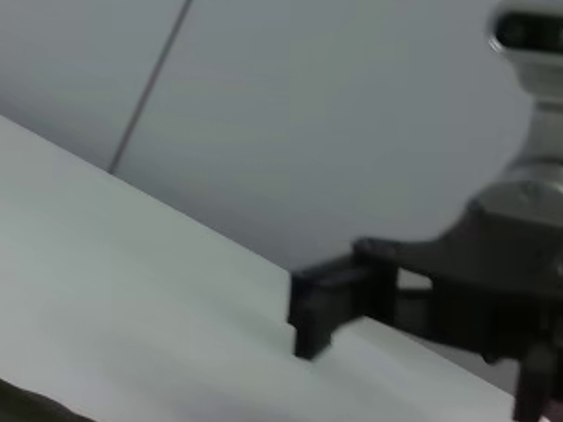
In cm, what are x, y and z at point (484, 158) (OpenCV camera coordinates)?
(15.5, -4.1, 89.5)

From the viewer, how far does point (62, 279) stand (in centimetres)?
62.3

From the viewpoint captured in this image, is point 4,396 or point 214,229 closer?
point 4,396

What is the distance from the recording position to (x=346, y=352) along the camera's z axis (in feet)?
2.466

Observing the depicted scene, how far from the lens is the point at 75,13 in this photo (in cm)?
92.6

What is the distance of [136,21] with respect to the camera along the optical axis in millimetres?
919

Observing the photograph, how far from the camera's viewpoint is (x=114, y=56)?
3.040 feet

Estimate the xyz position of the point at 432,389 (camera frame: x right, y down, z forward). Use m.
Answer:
(0.097, 0.116, 0.764)

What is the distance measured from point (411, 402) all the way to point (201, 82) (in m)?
0.333

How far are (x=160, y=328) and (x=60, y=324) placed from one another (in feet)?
0.262

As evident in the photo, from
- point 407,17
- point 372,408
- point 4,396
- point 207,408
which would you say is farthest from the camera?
point 407,17

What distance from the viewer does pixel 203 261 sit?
79.6 centimetres

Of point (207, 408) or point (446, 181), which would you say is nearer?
point (207, 408)

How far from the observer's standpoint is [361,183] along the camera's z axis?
0.913 meters

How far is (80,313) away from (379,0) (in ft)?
1.345

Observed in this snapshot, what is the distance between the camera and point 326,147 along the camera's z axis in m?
0.912

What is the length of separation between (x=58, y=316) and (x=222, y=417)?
0.098m

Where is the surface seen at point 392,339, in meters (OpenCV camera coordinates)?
(0.079, 0.092, 0.835)

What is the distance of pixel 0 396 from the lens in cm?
41.7

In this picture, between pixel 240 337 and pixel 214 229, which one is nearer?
pixel 240 337

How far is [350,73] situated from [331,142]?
0.057m

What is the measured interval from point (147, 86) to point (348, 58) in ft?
0.544

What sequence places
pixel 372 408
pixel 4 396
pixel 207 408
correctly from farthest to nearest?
pixel 372 408 → pixel 207 408 → pixel 4 396
